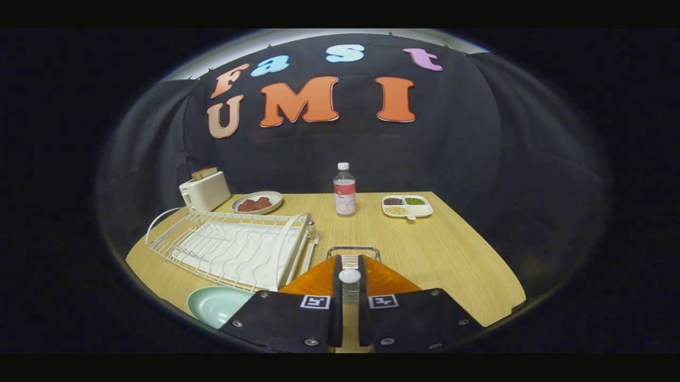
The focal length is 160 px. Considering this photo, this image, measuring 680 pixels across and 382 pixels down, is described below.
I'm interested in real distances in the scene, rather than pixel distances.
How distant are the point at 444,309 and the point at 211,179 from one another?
0.793 meters

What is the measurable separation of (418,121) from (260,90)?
0.761m

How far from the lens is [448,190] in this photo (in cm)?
70.2

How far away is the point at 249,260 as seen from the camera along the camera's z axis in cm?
31.4

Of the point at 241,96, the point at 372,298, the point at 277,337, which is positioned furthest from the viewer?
the point at 241,96

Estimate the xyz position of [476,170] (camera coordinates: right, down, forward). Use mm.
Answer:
(702, -254, 637)

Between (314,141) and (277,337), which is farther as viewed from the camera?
(314,141)

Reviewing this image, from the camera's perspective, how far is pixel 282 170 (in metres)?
0.715

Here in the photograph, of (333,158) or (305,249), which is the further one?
(333,158)

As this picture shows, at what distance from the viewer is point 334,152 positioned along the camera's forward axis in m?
0.670

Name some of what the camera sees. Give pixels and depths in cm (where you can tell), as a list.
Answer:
- orange basket [392, 280]: 10.1 cm
- wooden table [451, 255]: 32.4 cm
- pale green plate [215, 305]
- spoon [349, 277]
- white toaster [204, 191]
- water bottle [345, 190]

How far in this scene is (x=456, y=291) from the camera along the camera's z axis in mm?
237

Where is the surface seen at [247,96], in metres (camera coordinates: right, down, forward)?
(-0.495, -0.618, 0.542)

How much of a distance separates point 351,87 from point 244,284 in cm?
77.8

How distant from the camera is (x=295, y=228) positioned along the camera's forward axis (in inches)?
16.46

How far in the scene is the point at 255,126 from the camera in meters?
0.621

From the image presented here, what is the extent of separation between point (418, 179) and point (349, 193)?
414mm

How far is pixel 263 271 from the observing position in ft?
0.957
